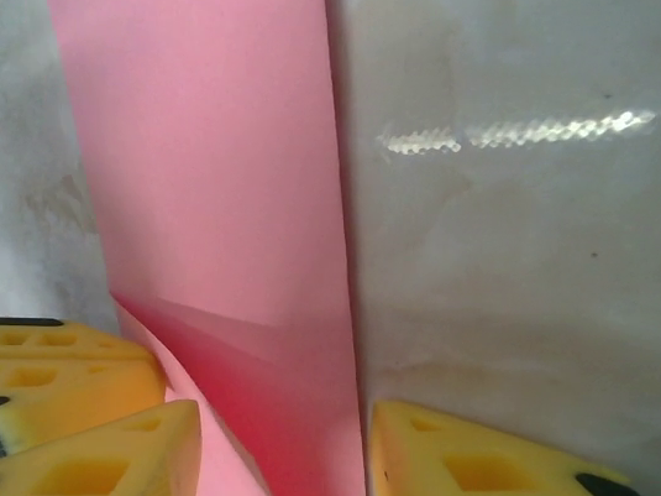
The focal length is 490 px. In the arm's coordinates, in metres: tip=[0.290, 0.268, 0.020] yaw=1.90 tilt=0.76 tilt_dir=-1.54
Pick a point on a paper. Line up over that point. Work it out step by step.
Paper: pixel (194, 41)
Spot straight below the gripper: (325, 397)
Gap right in the image ≈ -0.036 m
Gap up in the image ≈ 0.072 m
Image right, in the arm's axes = (cos(yaw), sin(yaw)) = (cos(1.90), sin(1.90)) = (-0.323, 0.946)
Image up, in the arm's axes = (-sin(yaw), cos(yaw)) = (-0.946, -0.323)
Move = gap right × image right + gap up × image up = -0.036 × (-0.323, 0.946) + 0.072 × (-0.946, -0.323) = (-0.056, -0.057) m
Goal = tip + move = (0.290, 0.268) + (-0.056, -0.057) = (0.234, 0.211) m
Length of the move = √((-0.056)² + (-0.057)²) = 0.080 m
Lined up before moving (within 0.02 m)? 0.080 ≥ 0.02, so no
